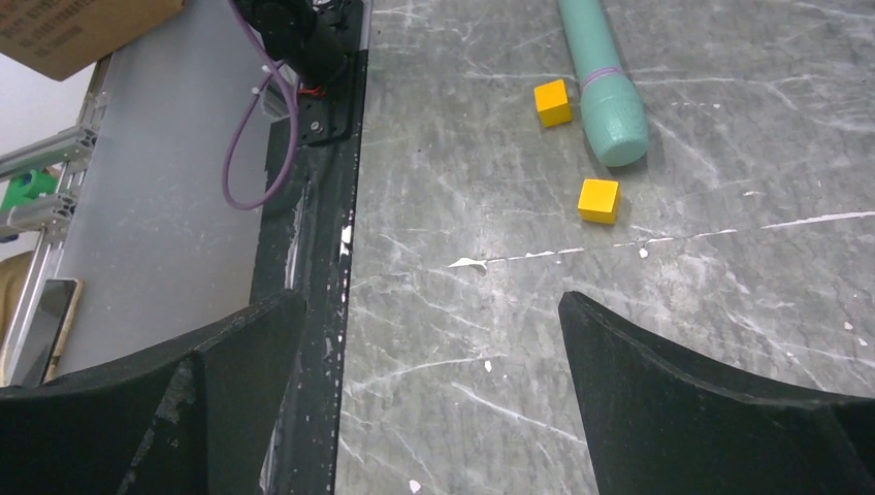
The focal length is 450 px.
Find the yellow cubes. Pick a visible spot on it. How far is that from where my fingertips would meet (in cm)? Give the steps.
Where the fingertips would meet: pixel (428, 301), depth ≈ 14.9 cm
Yellow cubes: pixel (552, 101), depth ≈ 36.7 cm
Forward = object depth − fingertip depth = 36.7 − 14.9 = 21.8 cm
Right of the fingertips ≈ 9.4 cm
Down from the fingertips ≈ -13.7 cm
Distance = √(forward² + right² + down²) = √(21.8² + 9.4² + (-13.7)²) = 27.4 cm
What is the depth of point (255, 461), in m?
0.116
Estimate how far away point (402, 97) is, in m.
0.471
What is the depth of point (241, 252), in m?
0.489
